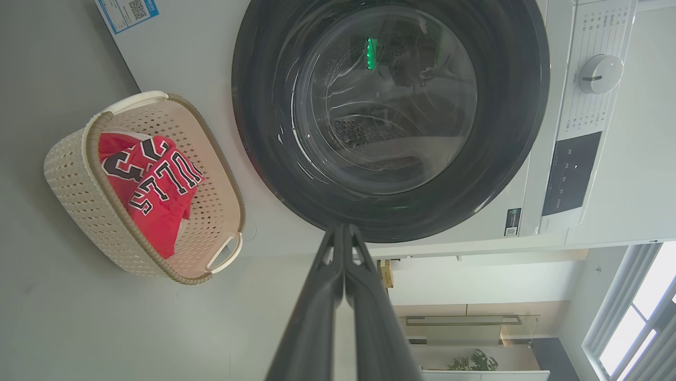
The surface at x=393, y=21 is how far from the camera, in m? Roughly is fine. ~0.39 meters
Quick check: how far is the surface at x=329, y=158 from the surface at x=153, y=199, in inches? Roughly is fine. ~12 inches
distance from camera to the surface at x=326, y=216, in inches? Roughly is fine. ~20 inches
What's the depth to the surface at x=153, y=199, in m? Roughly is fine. ~0.38 meters
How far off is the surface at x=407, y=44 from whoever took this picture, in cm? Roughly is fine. ~41 centimeters
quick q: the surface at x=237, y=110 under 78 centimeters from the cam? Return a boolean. true
